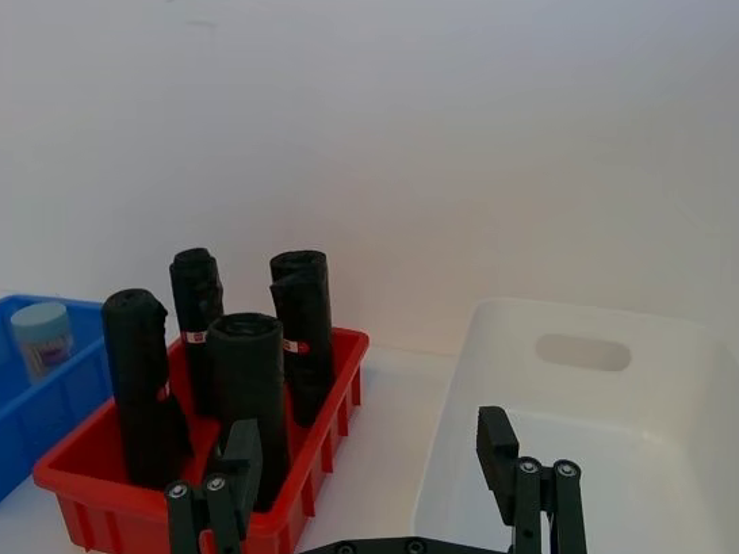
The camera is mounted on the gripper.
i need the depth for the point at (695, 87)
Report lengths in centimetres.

Maybe 44.4 centimetres.

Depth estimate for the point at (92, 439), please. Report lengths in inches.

Its depth is about 15.4 inches.

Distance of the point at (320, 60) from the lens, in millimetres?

519 millimetres, roughly.

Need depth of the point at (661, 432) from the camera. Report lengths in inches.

The camera is 18.3 inches from the point at (661, 432).

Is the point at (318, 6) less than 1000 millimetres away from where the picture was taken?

yes

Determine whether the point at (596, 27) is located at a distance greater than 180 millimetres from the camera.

yes

